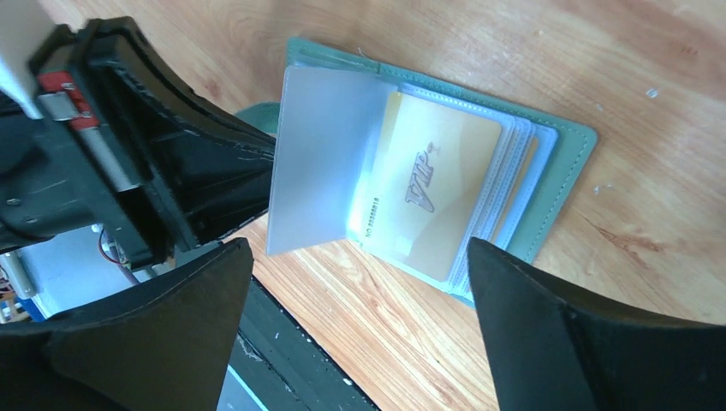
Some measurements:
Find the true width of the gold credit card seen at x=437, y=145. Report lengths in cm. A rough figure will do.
~5 cm

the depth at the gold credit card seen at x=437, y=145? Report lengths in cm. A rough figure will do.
~17 cm

